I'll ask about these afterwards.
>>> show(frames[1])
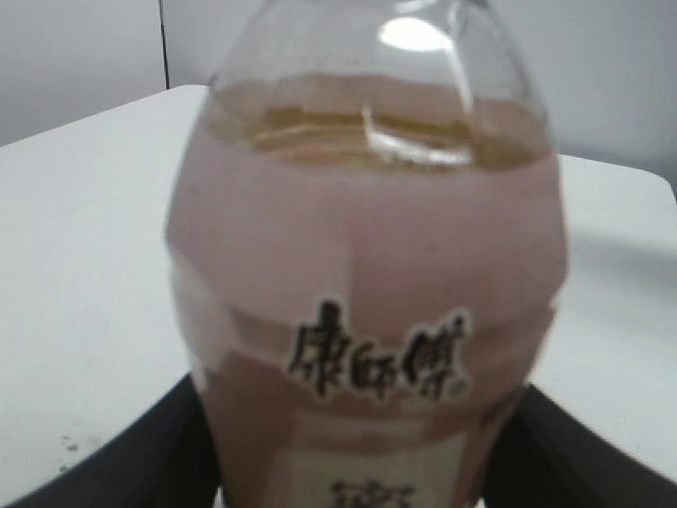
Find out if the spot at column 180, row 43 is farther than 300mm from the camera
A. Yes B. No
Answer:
A. Yes
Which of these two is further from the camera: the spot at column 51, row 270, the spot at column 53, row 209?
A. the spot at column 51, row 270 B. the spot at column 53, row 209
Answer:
B. the spot at column 53, row 209
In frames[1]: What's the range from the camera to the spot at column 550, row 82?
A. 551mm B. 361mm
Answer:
A. 551mm
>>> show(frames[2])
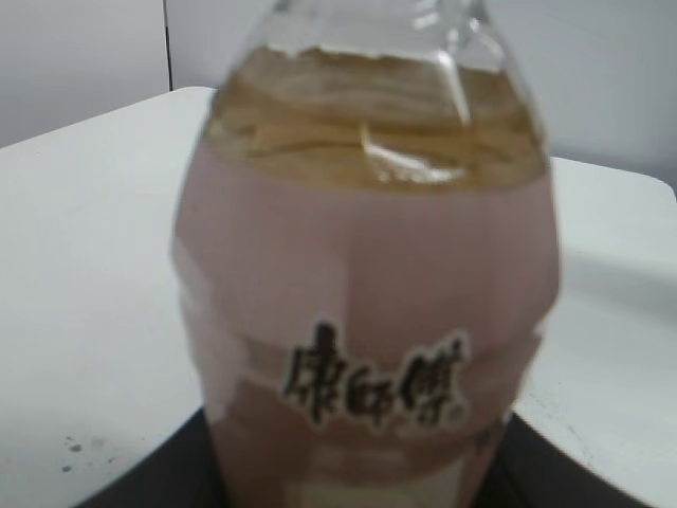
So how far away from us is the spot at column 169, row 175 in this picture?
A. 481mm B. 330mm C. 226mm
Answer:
A. 481mm
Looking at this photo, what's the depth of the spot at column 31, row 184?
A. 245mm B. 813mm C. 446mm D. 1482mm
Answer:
C. 446mm
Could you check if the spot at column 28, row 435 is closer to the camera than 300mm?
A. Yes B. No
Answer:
A. Yes
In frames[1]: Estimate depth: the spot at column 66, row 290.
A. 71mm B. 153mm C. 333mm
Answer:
C. 333mm
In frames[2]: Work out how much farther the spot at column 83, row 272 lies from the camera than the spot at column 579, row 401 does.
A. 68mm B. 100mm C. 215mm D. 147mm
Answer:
A. 68mm
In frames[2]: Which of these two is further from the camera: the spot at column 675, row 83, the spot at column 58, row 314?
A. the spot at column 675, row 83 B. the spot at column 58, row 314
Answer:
A. the spot at column 675, row 83
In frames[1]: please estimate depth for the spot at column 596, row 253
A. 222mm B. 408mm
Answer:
B. 408mm
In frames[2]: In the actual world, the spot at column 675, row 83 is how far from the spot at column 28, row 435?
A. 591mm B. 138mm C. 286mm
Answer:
A. 591mm
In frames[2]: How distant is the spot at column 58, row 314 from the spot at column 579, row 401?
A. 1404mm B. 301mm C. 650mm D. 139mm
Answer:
B. 301mm
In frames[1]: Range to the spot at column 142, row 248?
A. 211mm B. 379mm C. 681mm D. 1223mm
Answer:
B. 379mm
